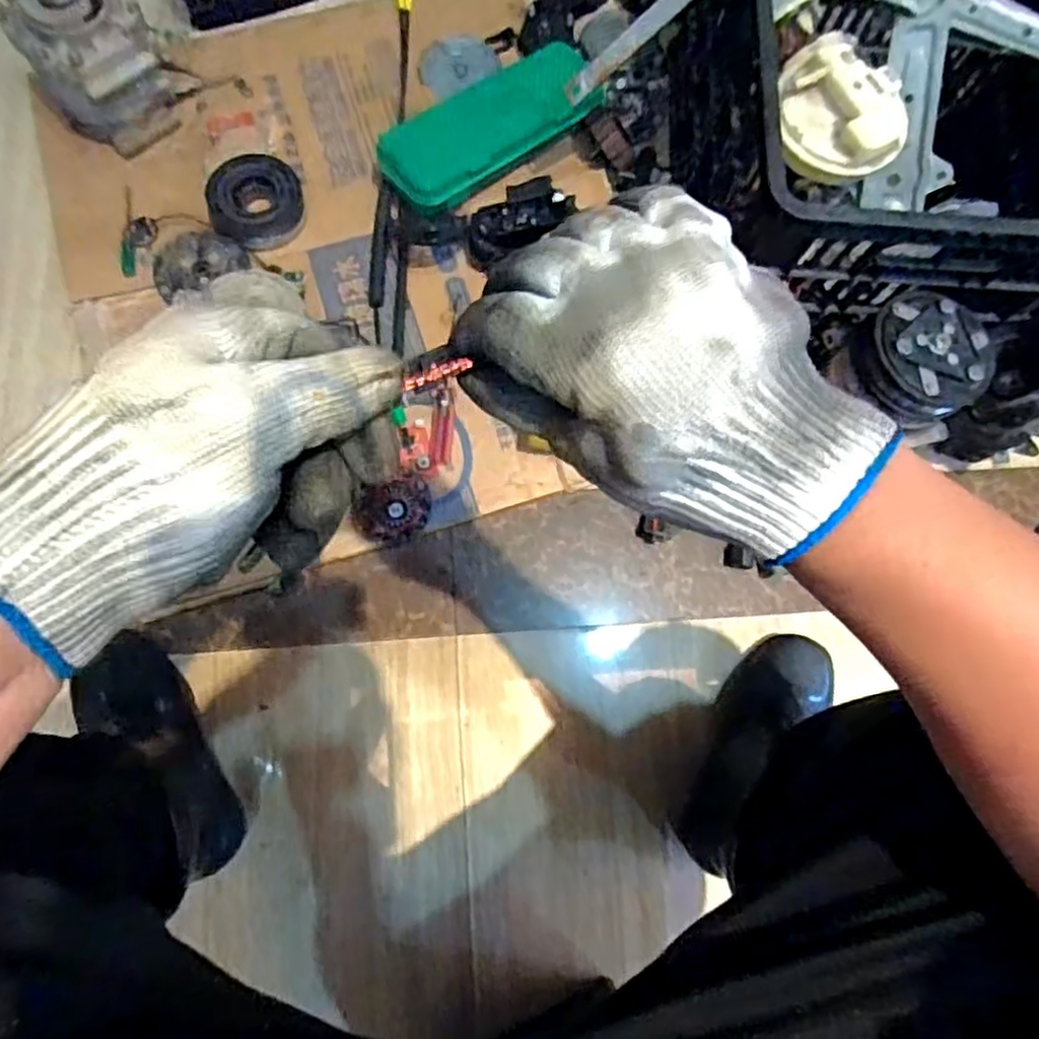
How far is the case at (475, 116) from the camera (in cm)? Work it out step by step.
Edges: (380, 172), (586, 62)
True size: about 26.9 cm
Size in the image = sqrt((586 - 380)^2 + (172 - 62)^2) = 234 px
Focal length: about 710 px
Depth = focal length * true size / size in the image = 710 * 26.9 / 234 = 81.6 cm
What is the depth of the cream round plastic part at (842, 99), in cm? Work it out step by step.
Edges: (838, 31), (838, 185)
True size: about 13.3 cm
Size in the image = 185 - 31 = 154 px
Depth = focal length * true size / size in the image = 710 * 13.3 / 154 = 61.3 cm
